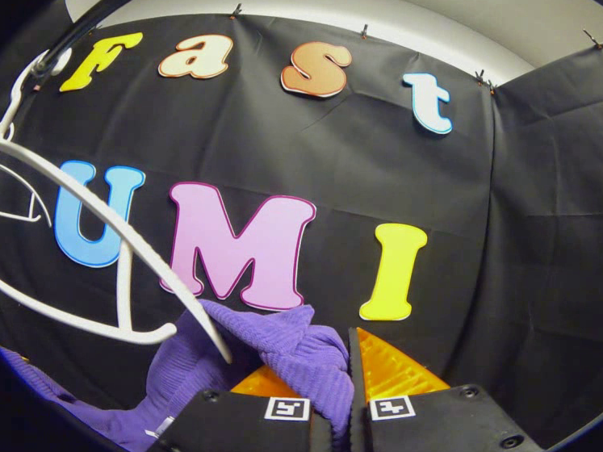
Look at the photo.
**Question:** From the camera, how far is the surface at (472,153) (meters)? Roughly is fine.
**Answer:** 0.75 m

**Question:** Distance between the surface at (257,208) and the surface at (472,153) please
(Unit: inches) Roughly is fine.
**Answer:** 31 in

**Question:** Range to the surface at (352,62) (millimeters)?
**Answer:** 669 mm

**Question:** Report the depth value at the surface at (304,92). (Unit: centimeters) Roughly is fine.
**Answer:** 64 cm

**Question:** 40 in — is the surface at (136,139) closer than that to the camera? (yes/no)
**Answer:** yes

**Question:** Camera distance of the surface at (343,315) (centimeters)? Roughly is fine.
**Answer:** 64 cm

